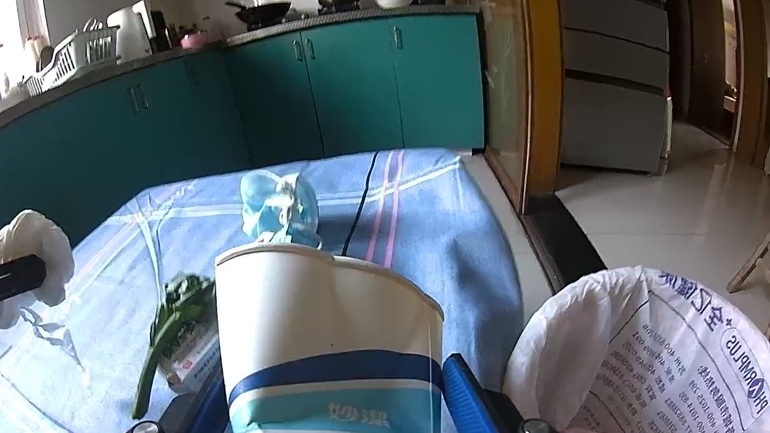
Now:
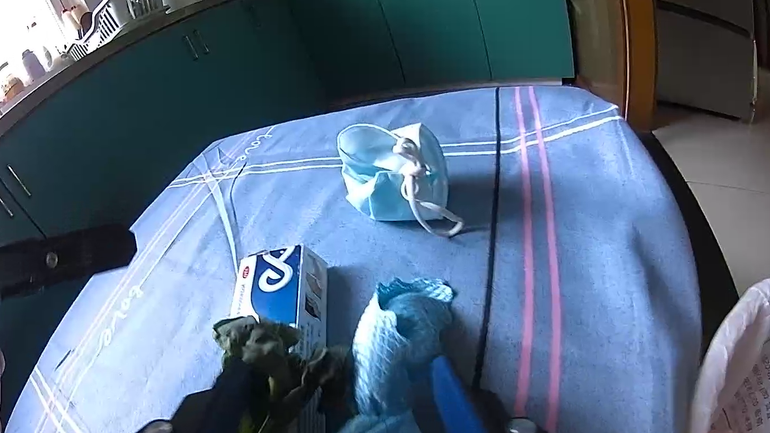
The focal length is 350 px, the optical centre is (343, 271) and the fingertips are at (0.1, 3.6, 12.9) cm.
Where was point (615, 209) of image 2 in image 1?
[443, 231]
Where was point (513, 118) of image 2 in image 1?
[381, 174]
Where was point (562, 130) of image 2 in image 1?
[414, 180]
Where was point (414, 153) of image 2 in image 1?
[290, 191]
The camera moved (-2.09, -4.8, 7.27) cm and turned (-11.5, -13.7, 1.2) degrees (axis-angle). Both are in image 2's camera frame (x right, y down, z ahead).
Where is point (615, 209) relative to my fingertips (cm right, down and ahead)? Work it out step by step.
In image 1: (443, 231)
Lens distortion: too large to triangulate
Depth: about 15.3 cm
Right of the camera: about 15.6 cm
Down from the camera: about -3.5 cm
From the fingertips = (right, down, depth) - fingertips = (15.6, -3.5, 15.3) - (0.1, 3.6, 12.9) = (15.5, -7.1, 2.4) cm
Between the fingers? no
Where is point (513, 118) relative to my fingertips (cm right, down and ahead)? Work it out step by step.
In image 1: (381, 174)
Lens distortion: too large to triangulate
Depth: about 24.5 cm
Right of the camera: about 14.1 cm
Down from the camera: about -12.7 cm
From the fingertips = (right, down, depth) - fingertips = (14.1, -12.7, 24.5) - (0.1, 3.6, 12.9) = (14.0, -16.3, 11.6) cm
Between the fingers? no
